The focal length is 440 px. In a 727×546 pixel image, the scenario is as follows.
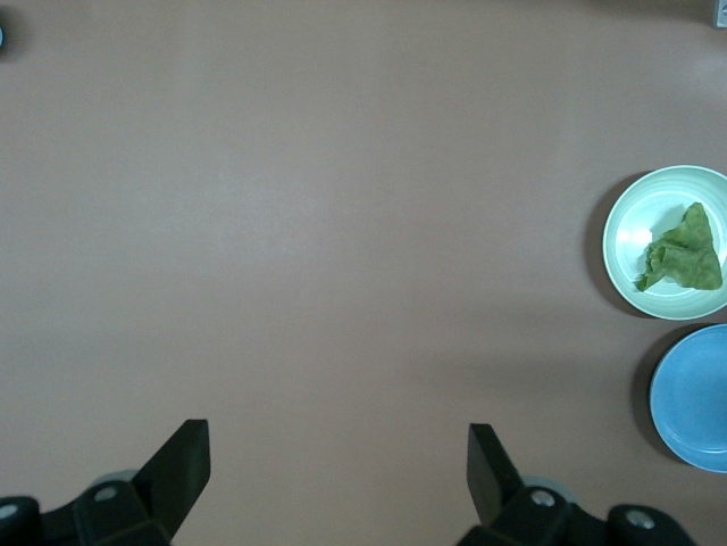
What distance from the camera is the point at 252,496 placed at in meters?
0.621

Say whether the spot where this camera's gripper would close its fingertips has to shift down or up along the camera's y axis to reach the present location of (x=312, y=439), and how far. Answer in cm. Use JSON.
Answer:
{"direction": "down", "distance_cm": 16.4}

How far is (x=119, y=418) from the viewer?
0.622 meters

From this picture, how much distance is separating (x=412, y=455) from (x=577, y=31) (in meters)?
0.611

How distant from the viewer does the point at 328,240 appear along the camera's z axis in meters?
0.599

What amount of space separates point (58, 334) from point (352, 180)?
1.544ft

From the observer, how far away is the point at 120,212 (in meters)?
0.608

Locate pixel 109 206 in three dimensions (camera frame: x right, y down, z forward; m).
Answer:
(-0.358, -0.099, 0.608)

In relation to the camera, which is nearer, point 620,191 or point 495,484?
point 495,484

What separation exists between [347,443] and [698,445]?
475 mm

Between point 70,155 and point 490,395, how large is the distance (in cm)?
66.8

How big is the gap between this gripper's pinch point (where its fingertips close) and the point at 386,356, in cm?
44.4

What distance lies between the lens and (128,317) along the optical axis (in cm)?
61.5

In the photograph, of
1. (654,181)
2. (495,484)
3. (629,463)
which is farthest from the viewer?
(629,463)

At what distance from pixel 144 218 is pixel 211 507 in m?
0.419

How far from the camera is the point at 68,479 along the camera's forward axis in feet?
2.066

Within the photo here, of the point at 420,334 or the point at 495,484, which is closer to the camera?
the point at 495,484

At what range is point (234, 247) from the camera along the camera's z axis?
60.4cm

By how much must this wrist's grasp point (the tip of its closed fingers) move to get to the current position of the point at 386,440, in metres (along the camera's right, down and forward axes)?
(0.038, 0.164, 0.446)

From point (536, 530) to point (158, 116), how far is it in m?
0.659

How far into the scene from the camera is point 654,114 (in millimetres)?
576

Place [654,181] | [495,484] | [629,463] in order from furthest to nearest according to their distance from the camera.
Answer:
[629,463] > [654,181] > [495,484]

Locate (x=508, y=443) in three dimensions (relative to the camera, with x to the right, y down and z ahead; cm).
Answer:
(19.5, 22.8, 60.5)

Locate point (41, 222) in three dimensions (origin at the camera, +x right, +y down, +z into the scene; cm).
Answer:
(-45.8, -7.8, 61.3)

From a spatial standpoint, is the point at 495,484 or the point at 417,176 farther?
the point at 417,176

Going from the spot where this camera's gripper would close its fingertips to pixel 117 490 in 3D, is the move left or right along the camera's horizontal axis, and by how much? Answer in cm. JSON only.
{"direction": "left", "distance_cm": 5.2}

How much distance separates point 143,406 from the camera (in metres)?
0.620
